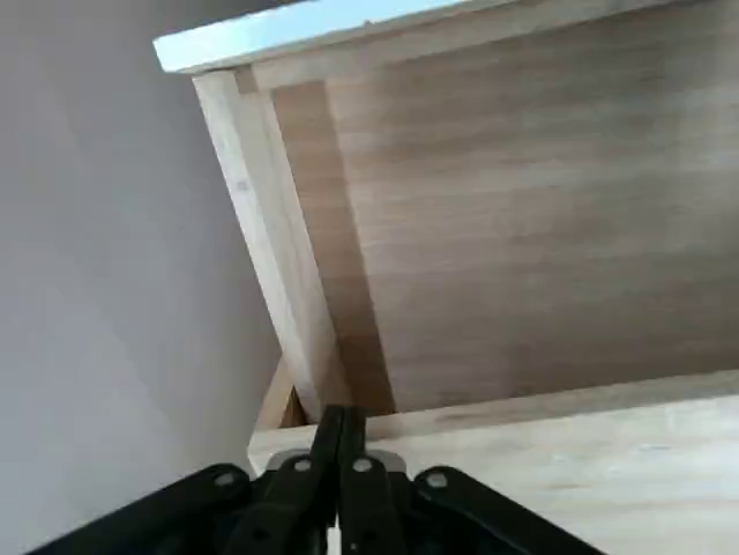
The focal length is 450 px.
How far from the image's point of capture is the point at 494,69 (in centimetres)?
18.7

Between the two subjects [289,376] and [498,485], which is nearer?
[498,485]

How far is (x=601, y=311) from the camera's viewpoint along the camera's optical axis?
22.1cm

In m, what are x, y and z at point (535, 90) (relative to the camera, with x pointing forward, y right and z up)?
(0.190, 0.070, 0.082)

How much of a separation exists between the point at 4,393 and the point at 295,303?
0.443m

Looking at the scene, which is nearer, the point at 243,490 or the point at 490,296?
the point at 243,490

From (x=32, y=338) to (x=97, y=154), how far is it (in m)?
0.203

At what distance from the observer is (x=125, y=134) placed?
0.323 meters

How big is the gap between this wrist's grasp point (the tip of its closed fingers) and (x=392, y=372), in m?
0.095

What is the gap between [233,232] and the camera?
1.159 ft

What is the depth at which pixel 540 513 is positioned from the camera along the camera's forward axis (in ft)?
0.566

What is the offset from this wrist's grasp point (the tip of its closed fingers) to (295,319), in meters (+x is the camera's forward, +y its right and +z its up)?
(0.027, -0.023, 0.036)

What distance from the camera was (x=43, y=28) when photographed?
294mm

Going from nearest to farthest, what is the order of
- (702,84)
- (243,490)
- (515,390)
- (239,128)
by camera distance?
(243,490), (239,128), (702,84), (515,390)

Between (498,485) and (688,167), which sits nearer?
(498,485)

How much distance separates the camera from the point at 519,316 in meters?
0.226

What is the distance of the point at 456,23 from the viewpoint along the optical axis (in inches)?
5.63

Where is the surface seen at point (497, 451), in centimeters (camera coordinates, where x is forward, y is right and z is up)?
(15.9, 4.5, -6.0)

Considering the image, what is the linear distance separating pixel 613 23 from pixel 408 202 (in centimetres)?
10.8

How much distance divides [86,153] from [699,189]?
387mm

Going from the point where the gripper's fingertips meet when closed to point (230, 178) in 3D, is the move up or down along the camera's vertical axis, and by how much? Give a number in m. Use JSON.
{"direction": "up", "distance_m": 0.088}

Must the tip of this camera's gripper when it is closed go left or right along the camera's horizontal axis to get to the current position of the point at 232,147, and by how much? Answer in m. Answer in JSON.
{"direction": "left", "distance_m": 0.039}

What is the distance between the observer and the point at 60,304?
15.56 inches

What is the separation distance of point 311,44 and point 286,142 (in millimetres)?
76

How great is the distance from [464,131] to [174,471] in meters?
0.475

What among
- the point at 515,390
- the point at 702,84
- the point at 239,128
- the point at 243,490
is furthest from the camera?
the point at 515,390

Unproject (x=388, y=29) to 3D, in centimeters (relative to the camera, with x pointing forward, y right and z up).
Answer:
(12.9, 0.5, 7.4)
